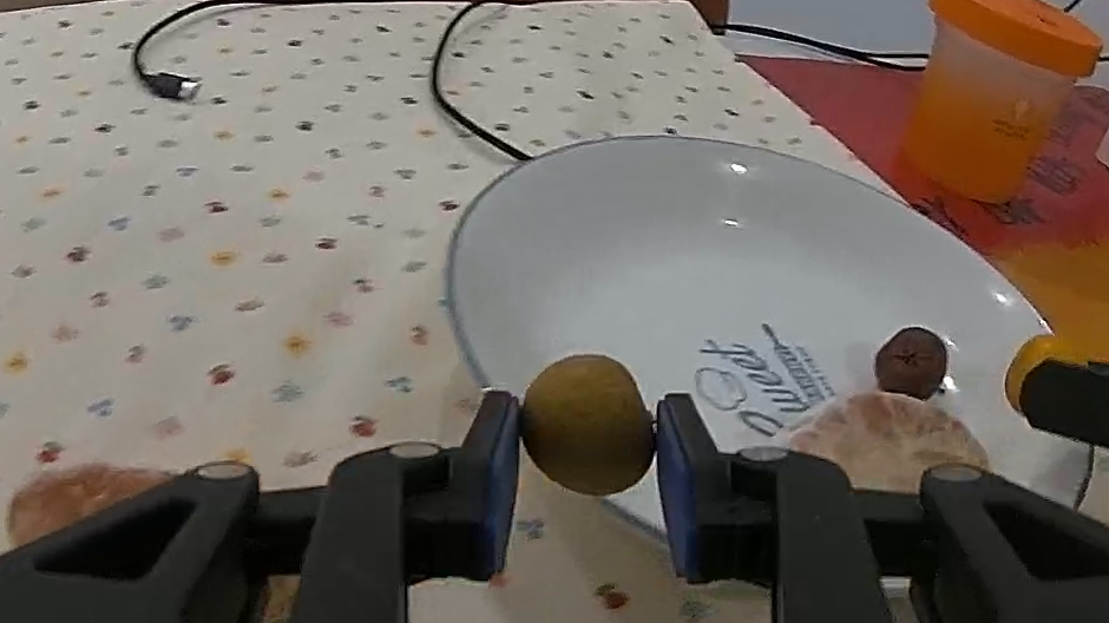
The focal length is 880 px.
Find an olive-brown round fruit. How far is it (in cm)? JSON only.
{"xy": [586, 421], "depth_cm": 14.2}
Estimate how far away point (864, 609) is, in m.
0.068
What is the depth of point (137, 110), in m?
0.346
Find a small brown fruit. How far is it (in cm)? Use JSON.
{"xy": [911, 361], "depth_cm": 27.2}
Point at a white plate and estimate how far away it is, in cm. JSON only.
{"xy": [602, 233], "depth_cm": 30.3}
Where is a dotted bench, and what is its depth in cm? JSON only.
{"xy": [12, 197], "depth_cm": 27.3}
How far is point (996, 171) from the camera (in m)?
0.446
